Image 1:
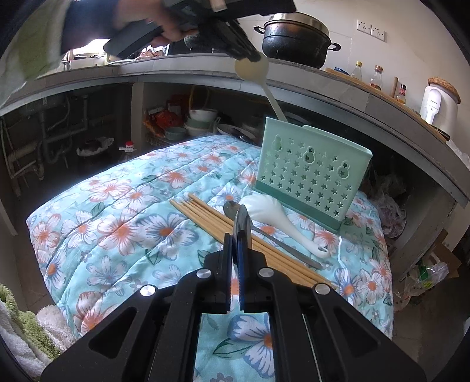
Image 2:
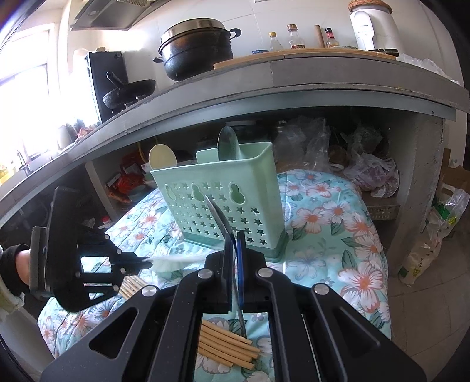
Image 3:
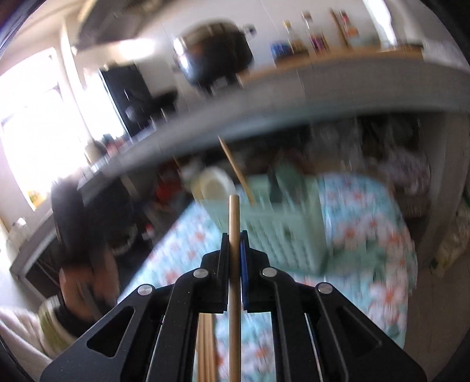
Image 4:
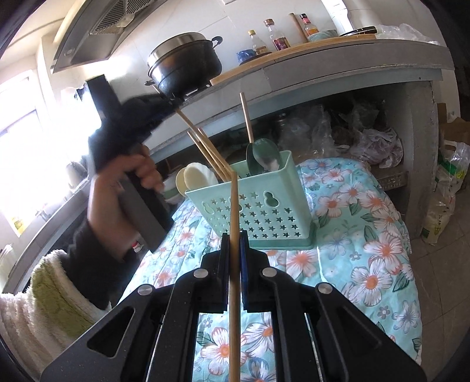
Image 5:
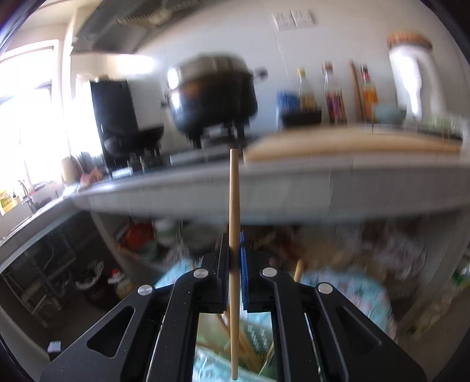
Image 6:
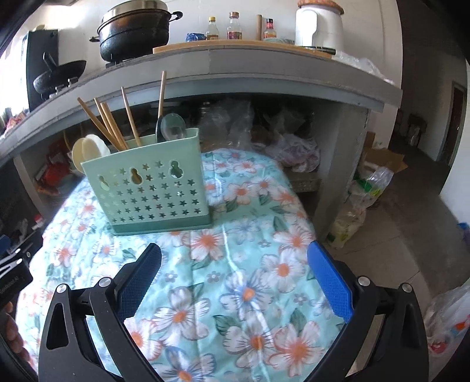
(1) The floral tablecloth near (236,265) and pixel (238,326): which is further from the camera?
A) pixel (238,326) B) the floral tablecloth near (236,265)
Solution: B
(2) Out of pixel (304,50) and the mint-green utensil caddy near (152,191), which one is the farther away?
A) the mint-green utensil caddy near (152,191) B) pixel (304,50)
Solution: B
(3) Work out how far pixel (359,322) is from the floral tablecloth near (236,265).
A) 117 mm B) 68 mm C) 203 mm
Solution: C
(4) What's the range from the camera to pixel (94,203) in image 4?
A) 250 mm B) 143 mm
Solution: B
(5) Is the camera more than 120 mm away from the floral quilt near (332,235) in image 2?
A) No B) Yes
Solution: B
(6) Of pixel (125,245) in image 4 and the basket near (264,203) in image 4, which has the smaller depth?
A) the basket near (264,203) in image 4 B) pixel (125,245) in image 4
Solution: B
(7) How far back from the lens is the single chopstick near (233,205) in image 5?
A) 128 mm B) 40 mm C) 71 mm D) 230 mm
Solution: A
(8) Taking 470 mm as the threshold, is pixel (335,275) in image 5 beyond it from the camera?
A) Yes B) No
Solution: B
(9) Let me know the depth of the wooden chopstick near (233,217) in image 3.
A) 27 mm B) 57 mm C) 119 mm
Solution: C
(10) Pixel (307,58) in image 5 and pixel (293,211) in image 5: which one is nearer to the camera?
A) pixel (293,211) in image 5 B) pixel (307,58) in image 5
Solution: A
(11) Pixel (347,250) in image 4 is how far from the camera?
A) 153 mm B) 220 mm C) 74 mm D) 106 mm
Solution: B
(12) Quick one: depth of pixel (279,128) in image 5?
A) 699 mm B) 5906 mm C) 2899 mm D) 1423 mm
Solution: A
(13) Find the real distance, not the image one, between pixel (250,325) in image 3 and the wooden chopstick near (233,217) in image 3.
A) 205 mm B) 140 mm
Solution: A
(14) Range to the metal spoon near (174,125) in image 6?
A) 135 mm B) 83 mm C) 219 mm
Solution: C
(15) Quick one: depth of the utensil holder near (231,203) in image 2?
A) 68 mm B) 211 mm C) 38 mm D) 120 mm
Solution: B
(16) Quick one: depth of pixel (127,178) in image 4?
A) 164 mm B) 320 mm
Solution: A
